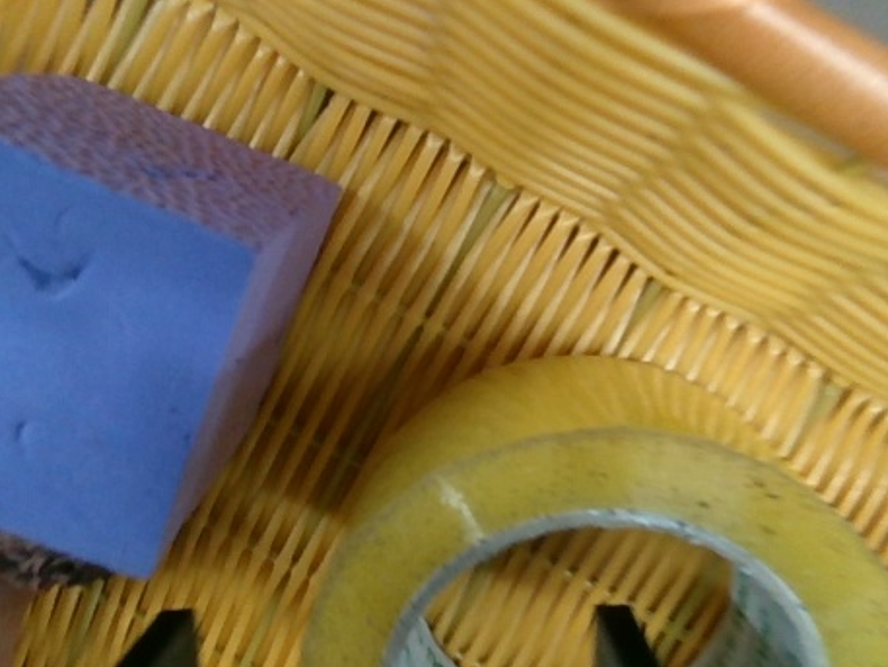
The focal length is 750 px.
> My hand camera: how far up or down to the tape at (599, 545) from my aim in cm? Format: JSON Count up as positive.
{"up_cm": 1.3}
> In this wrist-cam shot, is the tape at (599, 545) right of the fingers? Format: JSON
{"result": true}
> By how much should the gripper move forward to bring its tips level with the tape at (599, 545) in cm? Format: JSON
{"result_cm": 1.2}
